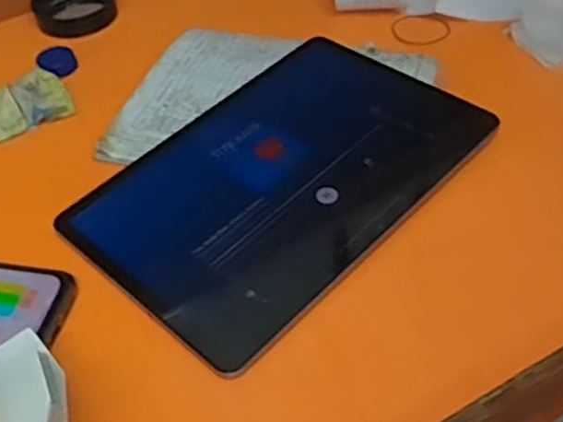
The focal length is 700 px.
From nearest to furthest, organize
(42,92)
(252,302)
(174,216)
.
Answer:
(252,302), (174,216), (42,92)

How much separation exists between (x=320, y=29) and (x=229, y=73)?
111 millimetres

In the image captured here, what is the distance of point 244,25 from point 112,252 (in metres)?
0.280

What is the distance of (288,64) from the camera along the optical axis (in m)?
0.526

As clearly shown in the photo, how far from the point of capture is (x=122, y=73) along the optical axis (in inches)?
21.94

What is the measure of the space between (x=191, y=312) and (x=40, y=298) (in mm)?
87

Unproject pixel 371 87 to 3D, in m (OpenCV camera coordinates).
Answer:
(0.064, -0.088, 0.495)

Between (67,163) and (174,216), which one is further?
(67,163)

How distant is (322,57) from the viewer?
0.525 metres

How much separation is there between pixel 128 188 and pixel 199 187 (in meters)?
0.048

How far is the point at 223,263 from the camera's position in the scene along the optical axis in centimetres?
39.8

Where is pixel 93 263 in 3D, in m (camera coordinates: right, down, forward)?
(-0.110, 0.031, 0.406)

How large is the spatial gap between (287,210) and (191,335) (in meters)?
0.100

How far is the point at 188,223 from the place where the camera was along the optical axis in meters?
0.419

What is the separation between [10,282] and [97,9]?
1.040ft

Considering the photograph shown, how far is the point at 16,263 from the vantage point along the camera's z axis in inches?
16.10

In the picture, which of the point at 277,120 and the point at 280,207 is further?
the point at 277,120

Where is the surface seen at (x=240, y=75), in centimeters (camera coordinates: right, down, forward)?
(-3.1, -10.3, 52.6)

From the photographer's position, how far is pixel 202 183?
1.445ft

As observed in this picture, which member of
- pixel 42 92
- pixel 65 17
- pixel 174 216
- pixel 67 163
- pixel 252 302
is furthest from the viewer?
pixel 65 17

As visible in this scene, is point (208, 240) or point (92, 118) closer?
point (208, 240)

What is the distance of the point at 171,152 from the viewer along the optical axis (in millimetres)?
469

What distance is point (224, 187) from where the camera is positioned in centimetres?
43.7
